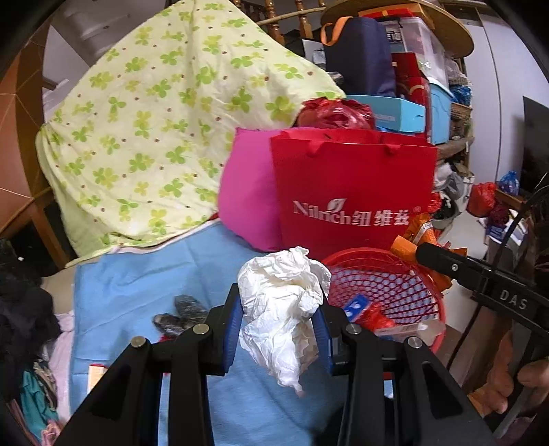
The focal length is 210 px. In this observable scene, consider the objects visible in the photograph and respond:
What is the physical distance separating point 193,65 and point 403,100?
2.799 feet

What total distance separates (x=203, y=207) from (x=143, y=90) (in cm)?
70.0

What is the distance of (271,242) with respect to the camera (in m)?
0.59

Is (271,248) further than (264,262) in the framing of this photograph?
Yes

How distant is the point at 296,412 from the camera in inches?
9.87

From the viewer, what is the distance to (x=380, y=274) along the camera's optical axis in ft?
1.22

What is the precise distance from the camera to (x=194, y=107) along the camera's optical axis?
80.5 centimetres

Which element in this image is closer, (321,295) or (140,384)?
(140,384)

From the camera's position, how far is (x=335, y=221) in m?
0.42

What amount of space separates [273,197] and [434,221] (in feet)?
3.70

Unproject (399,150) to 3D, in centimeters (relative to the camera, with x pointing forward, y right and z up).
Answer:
(28.9, 21.1, 14.4)

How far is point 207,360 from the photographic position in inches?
2.51

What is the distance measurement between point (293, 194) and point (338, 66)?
0.60m

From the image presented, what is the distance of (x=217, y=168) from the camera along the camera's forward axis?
0.93 m

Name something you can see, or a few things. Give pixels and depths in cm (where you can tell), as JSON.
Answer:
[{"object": "red paper bag", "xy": [353, 196], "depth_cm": 36.7}, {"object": "blue cloth", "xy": [137, 281], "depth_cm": 58.3}, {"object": "red mesh basket", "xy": [395, 288]}, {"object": "small orange box", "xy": [96, 372]}, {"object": "pink cushion", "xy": [247, 199], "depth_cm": 58.9}, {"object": "green clover quilt", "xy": [165, 130], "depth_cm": 83.4}]

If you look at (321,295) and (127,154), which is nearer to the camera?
(321,295)

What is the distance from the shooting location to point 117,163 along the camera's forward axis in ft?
2.49

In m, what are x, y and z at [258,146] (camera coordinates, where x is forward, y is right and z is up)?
(0.591, -0.049, 0.267)
